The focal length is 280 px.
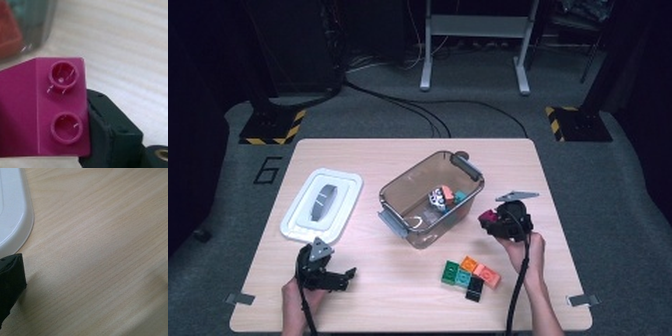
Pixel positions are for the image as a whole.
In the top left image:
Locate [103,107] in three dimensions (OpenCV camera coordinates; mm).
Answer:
(6, 7, 90)

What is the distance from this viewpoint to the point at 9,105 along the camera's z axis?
0.090m

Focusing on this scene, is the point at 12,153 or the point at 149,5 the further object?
the point at 149,5

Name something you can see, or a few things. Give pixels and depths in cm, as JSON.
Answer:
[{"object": "magenta brick", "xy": [40, 107], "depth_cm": 8.3}]

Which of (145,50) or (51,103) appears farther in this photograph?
(145,50)

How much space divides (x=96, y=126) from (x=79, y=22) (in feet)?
0.482

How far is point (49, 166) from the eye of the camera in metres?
0.165

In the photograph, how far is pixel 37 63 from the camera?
0.283ft

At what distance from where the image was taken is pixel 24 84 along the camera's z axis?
88 mm

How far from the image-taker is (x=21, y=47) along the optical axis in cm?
18.6

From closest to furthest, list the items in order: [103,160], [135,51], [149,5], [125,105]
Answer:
[103,160] → [125,105] → [135,51] → [149,5]

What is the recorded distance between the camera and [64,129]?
0.084m

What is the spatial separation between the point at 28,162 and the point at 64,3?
0.128m

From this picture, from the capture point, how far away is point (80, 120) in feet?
0.281

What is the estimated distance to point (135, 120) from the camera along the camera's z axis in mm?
188

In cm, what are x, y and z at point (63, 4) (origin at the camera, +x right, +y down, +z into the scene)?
(-1.7, -6.3, 22.4)

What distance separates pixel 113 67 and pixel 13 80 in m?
0.120

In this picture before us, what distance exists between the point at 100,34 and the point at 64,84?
0.134 meters
